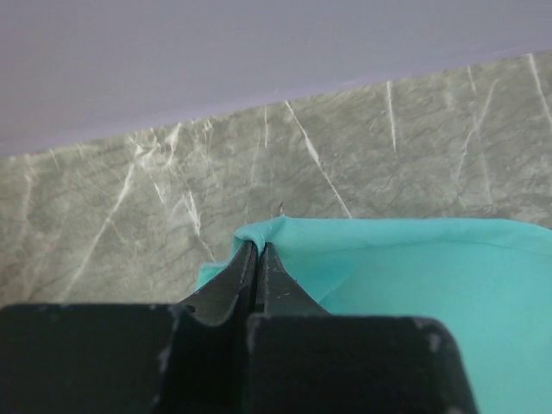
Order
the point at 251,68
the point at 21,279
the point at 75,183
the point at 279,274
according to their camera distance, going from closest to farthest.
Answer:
1. the point at 279,274
2. the point at 21,279
3. the point at 75,183
4. the point at 251,68

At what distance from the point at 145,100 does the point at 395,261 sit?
21.6cm

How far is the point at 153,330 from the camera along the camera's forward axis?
0.033 metres

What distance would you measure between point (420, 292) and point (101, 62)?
29.1cm

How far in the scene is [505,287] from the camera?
0.765ft

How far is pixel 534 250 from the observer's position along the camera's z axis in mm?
243

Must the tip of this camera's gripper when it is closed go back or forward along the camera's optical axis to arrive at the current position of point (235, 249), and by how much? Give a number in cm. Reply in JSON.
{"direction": "forward", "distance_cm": 4.6}

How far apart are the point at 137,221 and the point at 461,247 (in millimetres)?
227

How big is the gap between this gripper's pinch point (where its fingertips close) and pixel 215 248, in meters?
0.085

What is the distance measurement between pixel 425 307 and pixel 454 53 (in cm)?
22.4

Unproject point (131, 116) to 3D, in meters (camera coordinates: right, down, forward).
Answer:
(-0.106, -0.068, 0.248)

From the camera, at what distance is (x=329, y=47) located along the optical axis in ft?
0.935

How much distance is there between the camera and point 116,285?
0.213 metres

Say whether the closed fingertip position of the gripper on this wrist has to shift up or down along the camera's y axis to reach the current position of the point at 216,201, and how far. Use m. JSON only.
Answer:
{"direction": "up", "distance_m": 0.023}

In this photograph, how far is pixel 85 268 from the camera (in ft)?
0.704

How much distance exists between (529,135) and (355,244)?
19.0 centimetres

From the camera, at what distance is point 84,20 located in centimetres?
27.2

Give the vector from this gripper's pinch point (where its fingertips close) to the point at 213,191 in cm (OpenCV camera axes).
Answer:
(-3.8, -3.1, 9.0)

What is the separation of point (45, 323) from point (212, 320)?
0.037m

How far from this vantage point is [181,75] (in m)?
0.263

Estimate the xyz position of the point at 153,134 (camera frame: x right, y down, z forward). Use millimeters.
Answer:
(-90, -55, 250)

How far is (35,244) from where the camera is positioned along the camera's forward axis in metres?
0.216

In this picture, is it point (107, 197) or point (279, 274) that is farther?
point (107, 197)

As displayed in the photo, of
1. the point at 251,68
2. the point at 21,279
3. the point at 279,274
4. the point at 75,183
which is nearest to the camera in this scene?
the point at 279,274

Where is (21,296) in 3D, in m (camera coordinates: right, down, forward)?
(-0.156, 0.054, 0.206)

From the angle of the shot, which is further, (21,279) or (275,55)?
(275,55)

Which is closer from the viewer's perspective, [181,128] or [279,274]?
[279,274]
